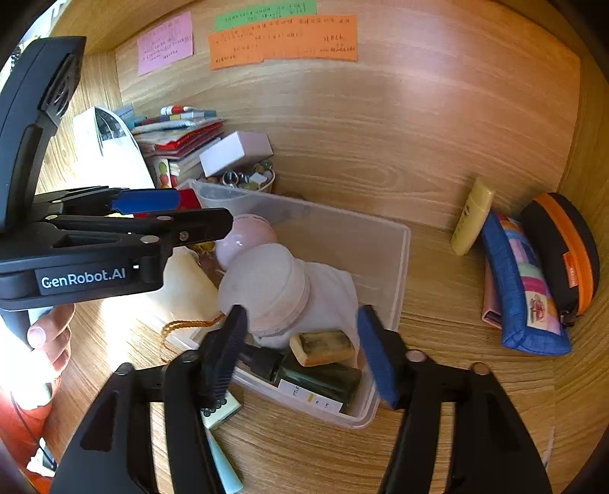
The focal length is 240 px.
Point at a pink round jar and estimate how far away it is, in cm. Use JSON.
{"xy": [243, 239], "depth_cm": 20.1}
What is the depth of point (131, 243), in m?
0.064
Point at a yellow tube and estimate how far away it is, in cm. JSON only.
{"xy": [472, 216], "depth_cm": 21.9}
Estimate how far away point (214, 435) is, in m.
0.129
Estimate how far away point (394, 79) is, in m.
0.197
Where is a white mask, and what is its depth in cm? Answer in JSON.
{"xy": [333, 294], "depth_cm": 17.9}
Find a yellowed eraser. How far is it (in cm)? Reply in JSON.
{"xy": [322, 346], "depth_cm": 14.0}
